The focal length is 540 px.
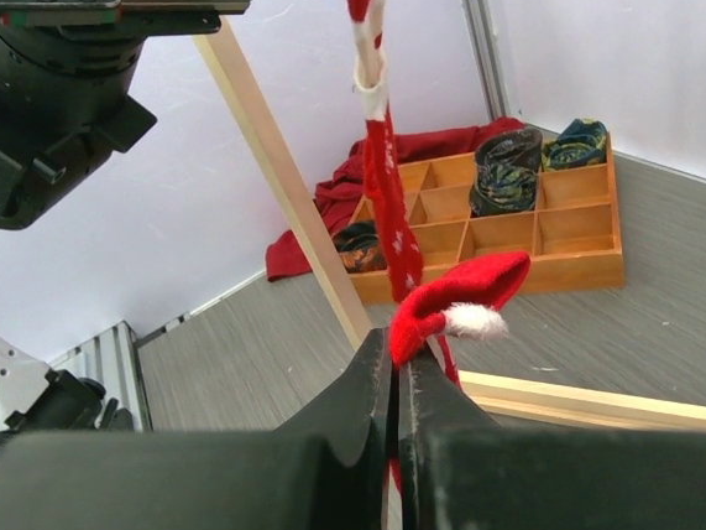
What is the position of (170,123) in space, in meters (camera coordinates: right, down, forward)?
(-0.249, -0.194, 0.765)

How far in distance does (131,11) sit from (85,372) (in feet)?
2.334

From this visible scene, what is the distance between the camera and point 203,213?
836 mm

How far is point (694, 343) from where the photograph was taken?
456 millimetres

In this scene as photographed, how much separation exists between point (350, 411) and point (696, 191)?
0.678 m

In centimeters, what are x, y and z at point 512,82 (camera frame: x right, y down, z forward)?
(27.5, -31.3, 90.1)

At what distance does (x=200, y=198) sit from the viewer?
826 millimetres

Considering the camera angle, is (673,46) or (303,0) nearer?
(673,46)

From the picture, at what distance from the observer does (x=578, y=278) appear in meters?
0.549

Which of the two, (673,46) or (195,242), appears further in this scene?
(195,242)

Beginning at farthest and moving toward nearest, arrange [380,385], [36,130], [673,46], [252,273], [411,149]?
[252,273] > [411,149] > [673,46] > [36,130] > [380,385]

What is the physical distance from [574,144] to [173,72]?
543 mm

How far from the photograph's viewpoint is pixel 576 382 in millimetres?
473

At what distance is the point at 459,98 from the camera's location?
933 millimetres

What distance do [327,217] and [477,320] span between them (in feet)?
2.285

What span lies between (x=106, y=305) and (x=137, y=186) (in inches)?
7.50

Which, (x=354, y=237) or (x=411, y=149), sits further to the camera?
(x=411, y=149)

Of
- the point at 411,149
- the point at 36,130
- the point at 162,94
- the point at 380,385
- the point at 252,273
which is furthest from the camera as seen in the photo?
the point at 252,273

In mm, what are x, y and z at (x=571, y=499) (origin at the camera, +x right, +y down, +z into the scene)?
(13, 14, 30)

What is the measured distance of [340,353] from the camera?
620 mm

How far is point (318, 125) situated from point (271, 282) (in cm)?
25.9

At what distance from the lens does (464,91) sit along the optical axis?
0.932 meters

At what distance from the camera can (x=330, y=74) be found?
2.708ft
